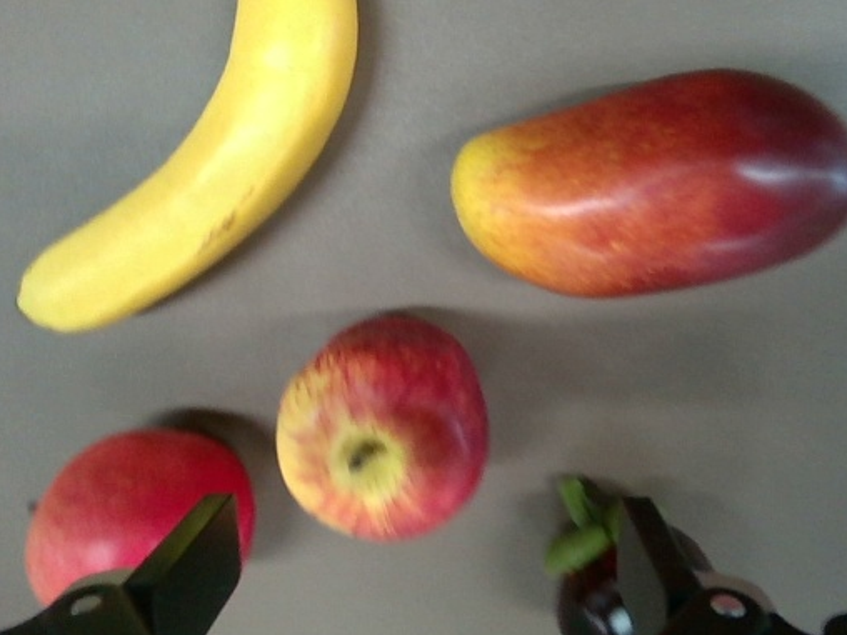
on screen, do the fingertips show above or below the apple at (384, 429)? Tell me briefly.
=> In the photo, the fingertips are below the apple at (384, 429).
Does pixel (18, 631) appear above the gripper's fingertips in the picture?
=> No.
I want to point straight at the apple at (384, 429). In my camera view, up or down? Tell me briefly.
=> In the picture, up.
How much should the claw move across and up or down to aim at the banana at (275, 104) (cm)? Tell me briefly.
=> Approximately 5.0 centimeters left and 11.6 centimeters up.
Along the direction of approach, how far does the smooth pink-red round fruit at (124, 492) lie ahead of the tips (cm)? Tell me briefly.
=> Something like 6.0 centimeters.
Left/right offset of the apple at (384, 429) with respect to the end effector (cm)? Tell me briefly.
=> It comes to 1.6 centimeters left.
